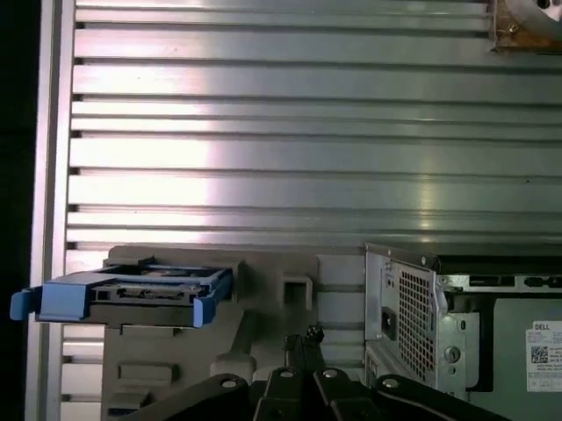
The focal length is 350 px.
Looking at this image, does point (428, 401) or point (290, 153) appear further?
point (290, 153)

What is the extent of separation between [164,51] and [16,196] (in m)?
1.110

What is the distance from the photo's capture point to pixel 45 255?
1.196 ft

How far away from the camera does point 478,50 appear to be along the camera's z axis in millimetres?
375

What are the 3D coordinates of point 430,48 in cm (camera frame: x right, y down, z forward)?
(16.3, -18.0, 37.4)

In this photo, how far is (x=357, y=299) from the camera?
0.365m

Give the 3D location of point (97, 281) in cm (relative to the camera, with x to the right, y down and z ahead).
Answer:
(-11.7, 4.3, 22.1)

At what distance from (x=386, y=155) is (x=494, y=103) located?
5.23 inches

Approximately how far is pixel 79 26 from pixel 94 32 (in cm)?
1.9

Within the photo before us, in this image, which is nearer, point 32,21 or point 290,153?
point 290,153

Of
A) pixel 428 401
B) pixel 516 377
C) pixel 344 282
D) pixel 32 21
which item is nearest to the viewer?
pixel 428 401

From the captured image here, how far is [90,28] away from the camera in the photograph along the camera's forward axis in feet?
1.226

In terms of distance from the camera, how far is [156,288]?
219 mm

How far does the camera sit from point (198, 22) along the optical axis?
37.3 cm

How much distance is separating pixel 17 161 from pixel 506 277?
1.427 m

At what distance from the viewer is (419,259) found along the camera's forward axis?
0.728ft

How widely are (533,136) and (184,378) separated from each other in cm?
45.2

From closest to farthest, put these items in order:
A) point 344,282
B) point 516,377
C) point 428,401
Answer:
point 428,401, point 516,377, point 344,282

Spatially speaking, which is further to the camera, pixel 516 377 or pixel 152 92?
pixel 152 92

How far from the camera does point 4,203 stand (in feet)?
3.805

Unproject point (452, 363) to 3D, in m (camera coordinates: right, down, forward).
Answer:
(0.097, 0.085, 0.195)

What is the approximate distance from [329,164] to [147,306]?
0.770ft

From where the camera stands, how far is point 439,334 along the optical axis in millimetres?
195
